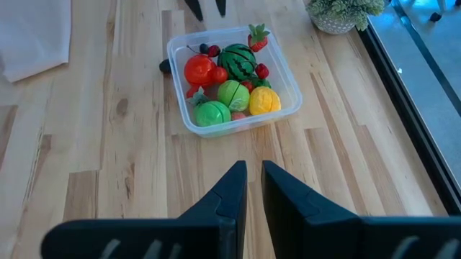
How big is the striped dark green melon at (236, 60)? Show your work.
Actual size ≈ 6.1 cm
Opposite edges: (226, 47), (249, 76)
Apparent size = √((249 - 226)² + (76 - 47)²) = 37 px
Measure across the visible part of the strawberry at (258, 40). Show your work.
Actual size ≈ 4.0 cm
Opposite edges: (258, 25), (258, 50)
Apparent size = 50 - 25 = 25 px
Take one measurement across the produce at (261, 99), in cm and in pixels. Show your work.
Actual size ≈ 4.7 cm
Opposite edges: (250, 102), (278, 96)
Apparent size = √((278 - 250)² + (102 - 96)²) = 29 px
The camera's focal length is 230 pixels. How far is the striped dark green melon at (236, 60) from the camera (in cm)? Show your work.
Distance from the camera = focal length × actual size / apparent size = 230 × 6.1 / 37 = 37.9 cm
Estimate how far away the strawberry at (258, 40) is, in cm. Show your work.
Distance from the camera = focal length × actual size / apparent size = 230 × 4.0 / 25 = 36.8 cm
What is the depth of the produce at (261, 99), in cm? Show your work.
Distance from the camera = focal length × actual size / apparent size = 230 × 4.7 / 29 = 37.3 cm
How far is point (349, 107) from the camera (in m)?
0.435
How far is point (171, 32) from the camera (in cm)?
48.4
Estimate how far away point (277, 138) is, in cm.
39.5
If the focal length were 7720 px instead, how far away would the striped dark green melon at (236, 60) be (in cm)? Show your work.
Distance from the camera = focal length × actual size / apparent size = 7720 × 6.1 / 37 = 1272.8 cm
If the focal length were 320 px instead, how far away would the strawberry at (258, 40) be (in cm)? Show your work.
Distance from the camera = focal length × actual size / apparent size = 320 × 4.0 / 25 = 51.2 cm
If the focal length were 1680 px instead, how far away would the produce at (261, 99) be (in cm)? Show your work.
Distance from the camera = focal length × actual size / apparent size = 1680 × 4.7 / 29 = 272.3 cm
